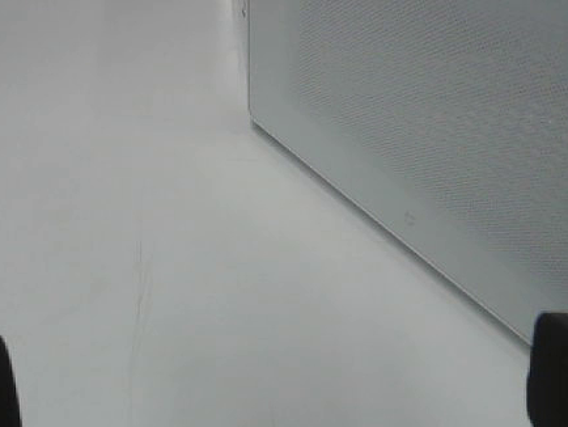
<question>So how far away from us is the point at [63, 210] in this picture?
A: 3.595 m
B: 0.499 m
C: 0.964 m
D: 1.862 m</question>
<answer>B</answer>
<question>Distance between the point at [168, 203] and the point at [63, 210] please
A: 0.145 m
B: 0.080 m</question>
<answer>B</answer>
<question>Report the depth value at the point at [122, 122].
A: 0.341 m
B: 0.569 m</question>
<answer>B</answer>
<question>Tell me how far it is between the point at [458, 250] and the point at [342, 311].
A: 0.707 m
B: 0.088 m
C: 0.177 m
D: 0.354 m</question>
<answer>B</answer>
